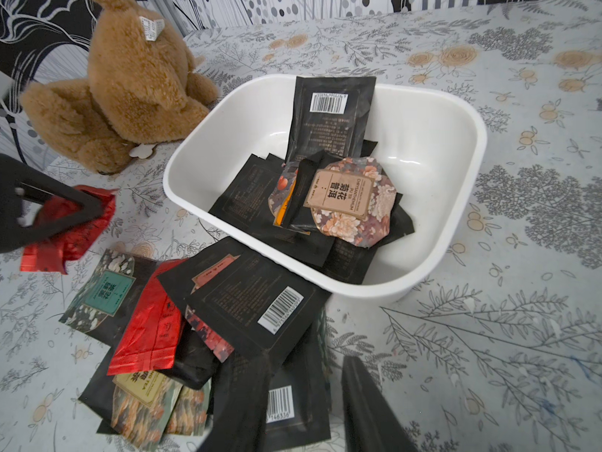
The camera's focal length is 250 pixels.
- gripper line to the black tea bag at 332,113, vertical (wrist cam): 7 centimeters up
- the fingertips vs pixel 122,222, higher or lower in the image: lower
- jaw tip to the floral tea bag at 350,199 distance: 13 centimeters
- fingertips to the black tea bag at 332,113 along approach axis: 19 centimeters
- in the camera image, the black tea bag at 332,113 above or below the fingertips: above
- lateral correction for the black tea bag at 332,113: right
